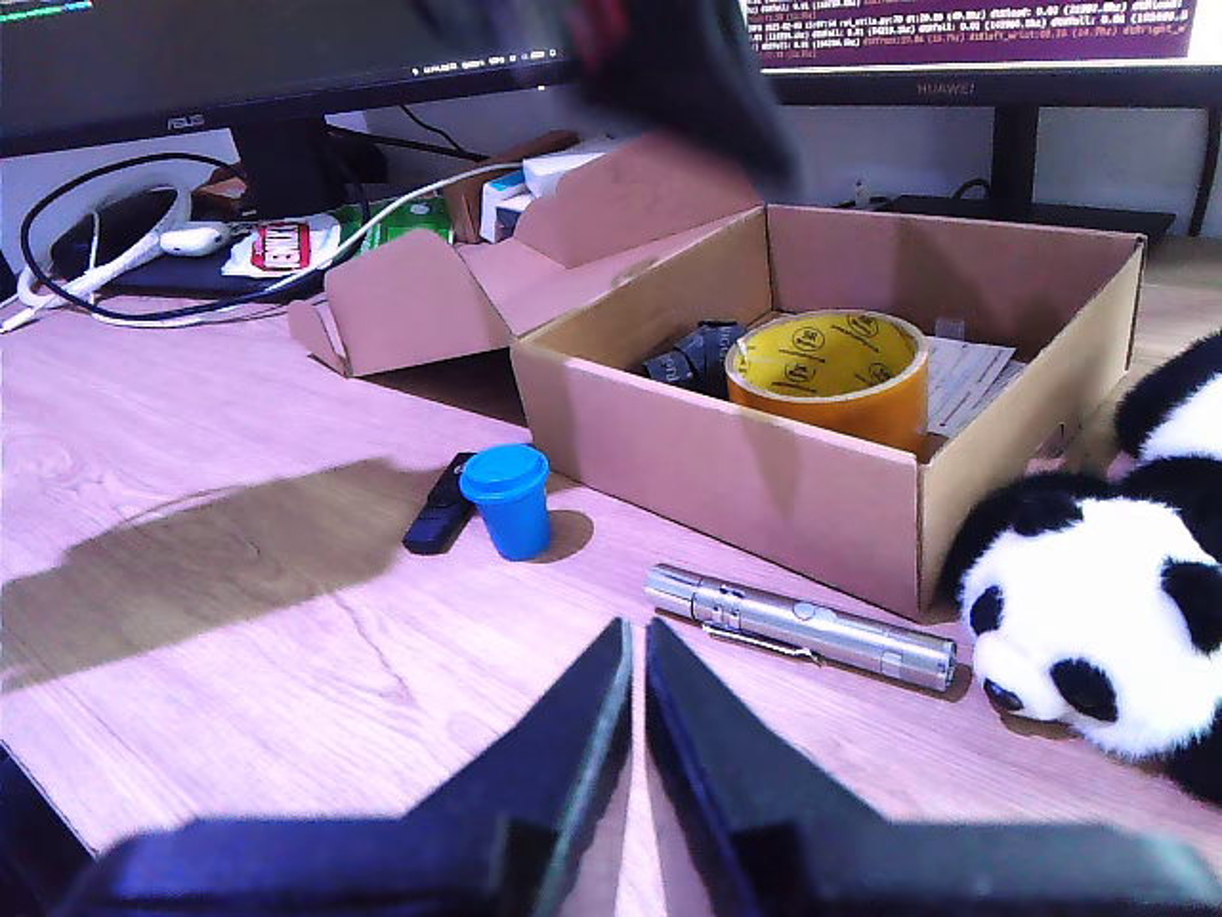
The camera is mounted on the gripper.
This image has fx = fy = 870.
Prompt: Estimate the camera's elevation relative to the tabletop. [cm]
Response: 22.9

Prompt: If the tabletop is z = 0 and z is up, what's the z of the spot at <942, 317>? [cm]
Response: 1.5

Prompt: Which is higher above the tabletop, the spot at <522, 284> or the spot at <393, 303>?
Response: spot at <393, 303>

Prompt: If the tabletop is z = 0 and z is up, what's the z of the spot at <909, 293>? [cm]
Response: 2.6

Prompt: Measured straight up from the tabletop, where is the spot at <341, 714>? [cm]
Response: 0.0

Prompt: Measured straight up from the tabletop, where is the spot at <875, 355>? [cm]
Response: 3.3

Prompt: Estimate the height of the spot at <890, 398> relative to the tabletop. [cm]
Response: 4.5

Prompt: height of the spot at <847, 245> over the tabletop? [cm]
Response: 4.9

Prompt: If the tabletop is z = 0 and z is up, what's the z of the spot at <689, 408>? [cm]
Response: 6.5

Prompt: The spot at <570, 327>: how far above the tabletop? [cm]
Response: 6.2

